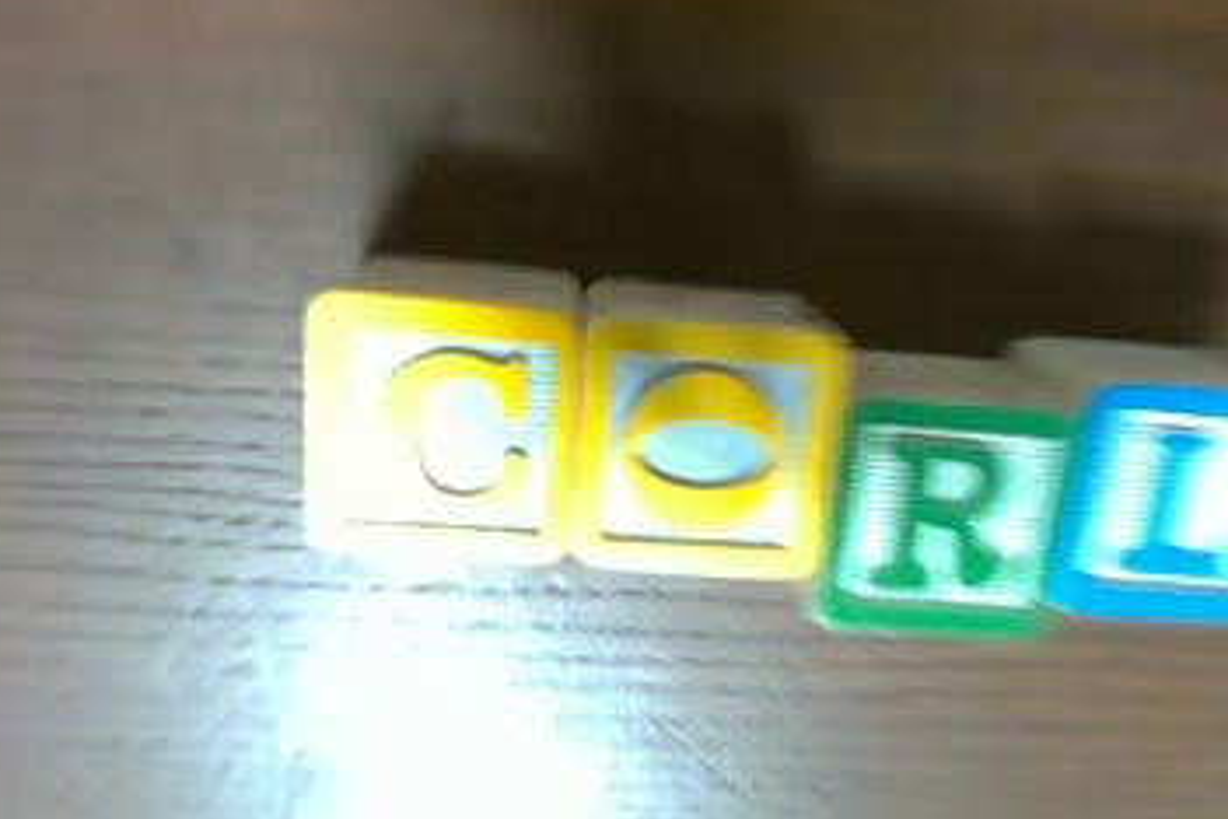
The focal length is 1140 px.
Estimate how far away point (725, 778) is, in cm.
18.2
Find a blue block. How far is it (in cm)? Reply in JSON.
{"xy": [1198, 460], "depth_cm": 13.9}
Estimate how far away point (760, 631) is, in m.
0.174
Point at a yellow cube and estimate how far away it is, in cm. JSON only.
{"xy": [715, 369], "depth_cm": 12.8}
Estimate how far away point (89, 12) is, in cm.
13.5
